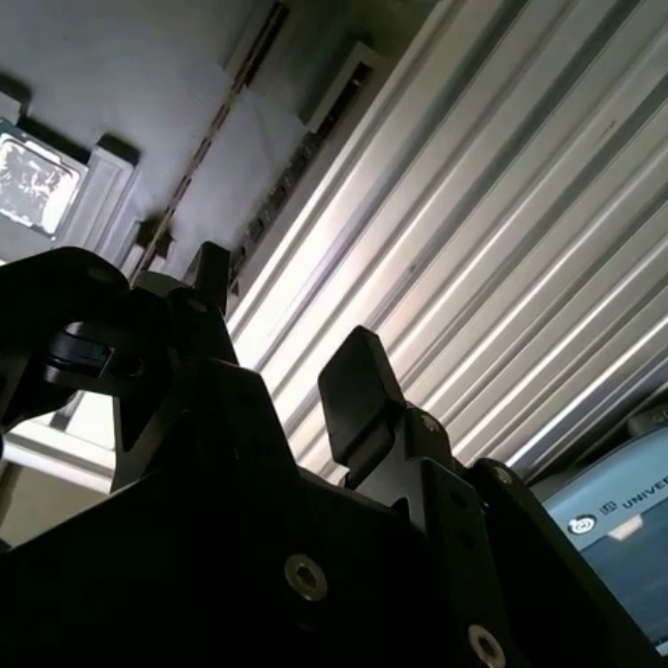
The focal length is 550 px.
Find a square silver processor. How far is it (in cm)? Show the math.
Location: (31, 181)
Endpoints: (9, 219), (44, 144)
Size in the image = √((44 - 9)² + (219 - 144)²) = 83 px
Real size ≈ 3.5 cm
Depth = focal length × real size / size in the image = 550 × 3.5 / 83 = 23.2 cm
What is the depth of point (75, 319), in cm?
9.6
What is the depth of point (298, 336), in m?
0.289
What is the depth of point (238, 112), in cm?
22.4
